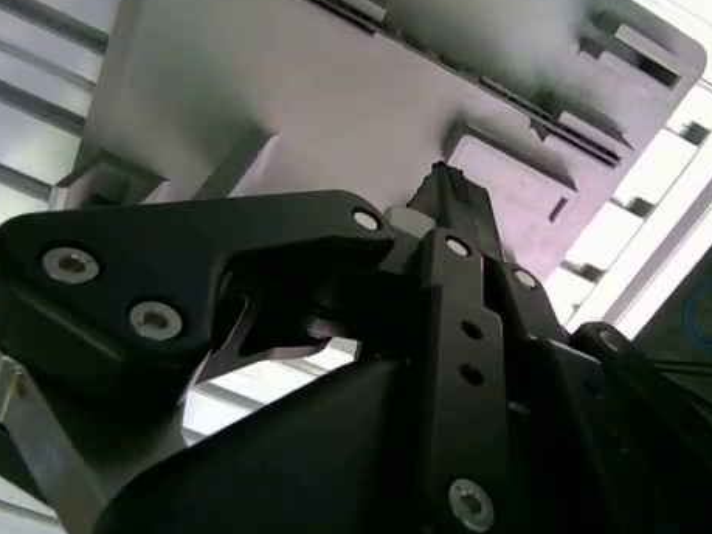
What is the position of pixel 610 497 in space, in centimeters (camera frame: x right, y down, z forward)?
(3.1, 2.8, 7.3)

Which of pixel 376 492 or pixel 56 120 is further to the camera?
pixel 56 120

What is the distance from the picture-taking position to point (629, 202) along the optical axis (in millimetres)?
272

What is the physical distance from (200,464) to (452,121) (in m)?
0.212

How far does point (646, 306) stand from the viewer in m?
0.298

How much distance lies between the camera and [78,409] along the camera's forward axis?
0.250 feet

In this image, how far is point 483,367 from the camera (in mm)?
89

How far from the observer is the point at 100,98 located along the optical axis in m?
0.267

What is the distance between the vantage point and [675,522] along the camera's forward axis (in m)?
0.074

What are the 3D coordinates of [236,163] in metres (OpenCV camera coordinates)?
(-0.045, -0.039, 0.236)

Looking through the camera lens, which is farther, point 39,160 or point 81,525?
point 39,160

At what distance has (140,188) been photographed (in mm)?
274

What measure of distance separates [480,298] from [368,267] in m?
0.022

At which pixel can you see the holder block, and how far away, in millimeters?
(269,50), 247 millimeters

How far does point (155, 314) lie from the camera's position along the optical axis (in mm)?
79

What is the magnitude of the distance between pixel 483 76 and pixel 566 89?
0.035 metres

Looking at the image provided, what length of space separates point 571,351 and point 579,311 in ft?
0.701

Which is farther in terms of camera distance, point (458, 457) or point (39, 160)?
point (39, 160)
